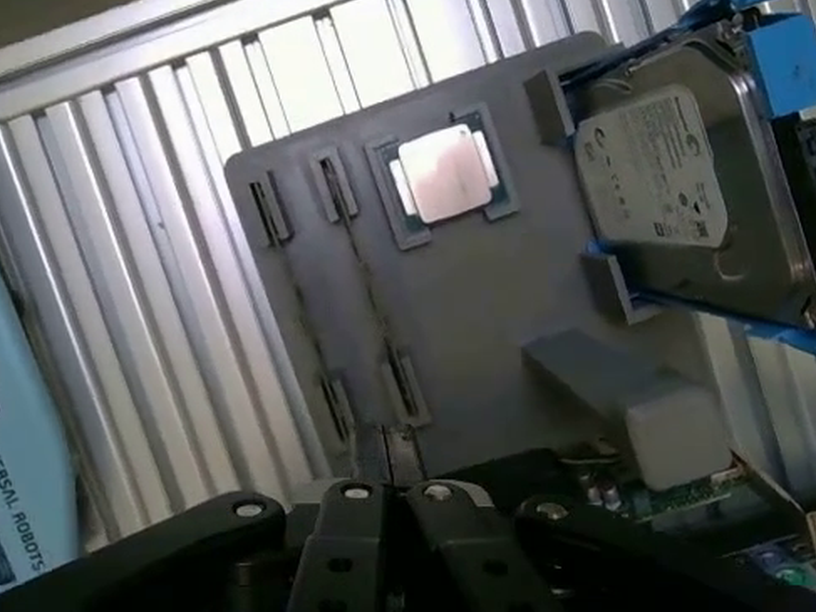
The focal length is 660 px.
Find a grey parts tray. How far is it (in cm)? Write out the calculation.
Location: (409, 316)
Endpoints: (285, 340), (590, 233)
Apparent size = sqrt((590 - 285)^2 + (340 - 233)^2) = 323 px
Real size: about 16.9 cm
Distance = focal length * real size / apparent size = 660 * 16.9 / 323 = 34.5 cm
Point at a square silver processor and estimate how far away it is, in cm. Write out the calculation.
Location: (443, 173)
Endpoints: (397, 190), (492, 157)
Apparent size = sqrt((492 - 397)^2 + (190 - 157)^2) = 101 px
Real size: about 5.0 cm
Distance = focal length * real size / apparent size = 660 * 5.0 / 101 = 32.7 cm
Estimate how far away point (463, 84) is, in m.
0.340
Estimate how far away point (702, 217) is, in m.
0.237
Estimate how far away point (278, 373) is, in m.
0.359
